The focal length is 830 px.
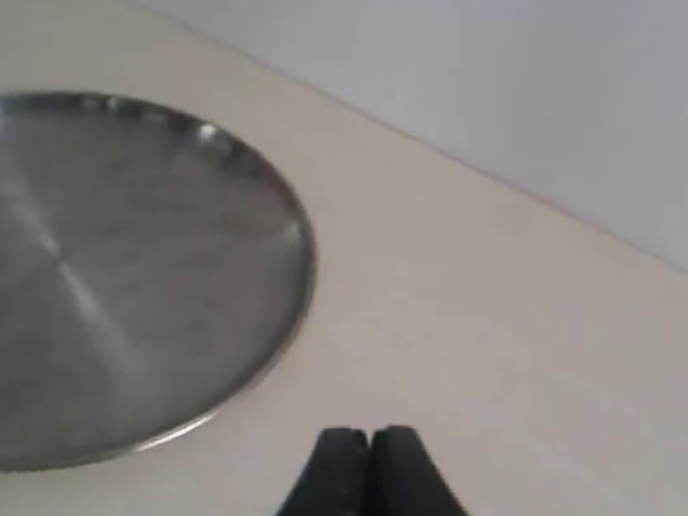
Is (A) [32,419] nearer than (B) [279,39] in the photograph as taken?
Yes

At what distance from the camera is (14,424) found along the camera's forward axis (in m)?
0.37

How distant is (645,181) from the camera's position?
498mm

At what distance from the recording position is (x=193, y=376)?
0.40 meters

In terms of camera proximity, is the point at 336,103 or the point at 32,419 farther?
the point at 336,103

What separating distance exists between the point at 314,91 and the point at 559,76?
197 millimetres

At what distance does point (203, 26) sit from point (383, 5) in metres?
0.18

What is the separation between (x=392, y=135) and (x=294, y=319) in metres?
0.21

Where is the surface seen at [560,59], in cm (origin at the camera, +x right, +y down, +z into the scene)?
(12.7, -11.6, 48.4)

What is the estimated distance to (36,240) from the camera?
0.46 metres

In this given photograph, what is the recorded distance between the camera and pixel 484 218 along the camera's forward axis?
533 millimetres

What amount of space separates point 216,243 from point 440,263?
133 millimetres

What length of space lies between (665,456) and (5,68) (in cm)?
48.5

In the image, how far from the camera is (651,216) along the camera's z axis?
0.51 metres

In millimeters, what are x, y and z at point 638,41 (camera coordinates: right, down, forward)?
(160, -118, 450)

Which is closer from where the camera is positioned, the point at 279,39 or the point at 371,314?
the point at 371,314

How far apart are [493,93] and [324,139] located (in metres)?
0.12

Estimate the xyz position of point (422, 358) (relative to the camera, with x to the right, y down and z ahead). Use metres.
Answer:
(0.042, 0.053, 0.440)

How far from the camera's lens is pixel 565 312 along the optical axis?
47.9cm

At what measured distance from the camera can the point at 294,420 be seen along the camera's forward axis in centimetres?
40.0

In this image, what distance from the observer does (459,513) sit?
92 millimetres
